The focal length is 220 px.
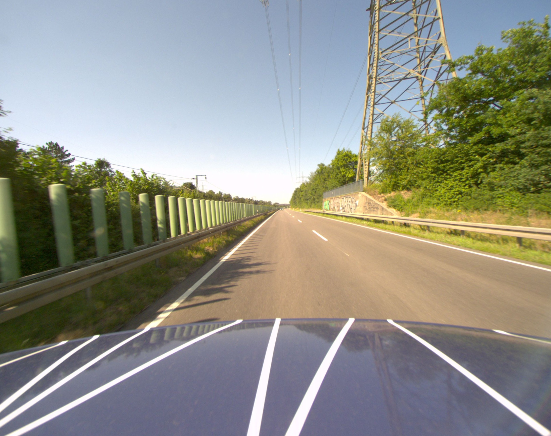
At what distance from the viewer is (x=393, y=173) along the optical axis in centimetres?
1873

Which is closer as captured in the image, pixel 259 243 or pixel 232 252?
pixel 232 252

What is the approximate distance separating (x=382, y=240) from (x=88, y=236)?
10214 mm

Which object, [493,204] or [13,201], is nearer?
[13,201]

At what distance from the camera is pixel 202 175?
3301 centimetres

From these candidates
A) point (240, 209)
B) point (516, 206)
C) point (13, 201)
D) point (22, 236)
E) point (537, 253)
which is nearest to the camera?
point (22, 236)

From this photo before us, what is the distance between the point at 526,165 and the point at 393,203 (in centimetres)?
799

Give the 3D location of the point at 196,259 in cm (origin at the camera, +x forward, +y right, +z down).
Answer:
(731, -261, 135)

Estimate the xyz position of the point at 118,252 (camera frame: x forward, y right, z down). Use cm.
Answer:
(450, -317, 69)

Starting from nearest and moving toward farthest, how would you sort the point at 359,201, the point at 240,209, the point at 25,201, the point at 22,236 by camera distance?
the point at 22,236
the point at 25,201
the point at 240,209
the point at 359,201

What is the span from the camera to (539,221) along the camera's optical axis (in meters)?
8.31

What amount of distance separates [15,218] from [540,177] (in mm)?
16801

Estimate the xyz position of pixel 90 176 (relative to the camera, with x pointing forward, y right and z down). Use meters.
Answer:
(7.36, -6.21, -1.41)

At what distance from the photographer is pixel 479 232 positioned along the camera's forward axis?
24.0 ft

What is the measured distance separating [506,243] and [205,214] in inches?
417

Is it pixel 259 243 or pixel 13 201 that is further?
pixel 259 243

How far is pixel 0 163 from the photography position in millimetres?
4094

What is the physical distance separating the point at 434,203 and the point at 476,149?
3.75 metres

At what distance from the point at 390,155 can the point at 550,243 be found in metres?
14.9

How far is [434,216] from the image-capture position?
1338 cm

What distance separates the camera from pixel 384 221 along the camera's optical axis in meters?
14.1

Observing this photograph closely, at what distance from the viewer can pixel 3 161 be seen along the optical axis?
4151 mm

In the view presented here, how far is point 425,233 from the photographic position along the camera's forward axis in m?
10.8
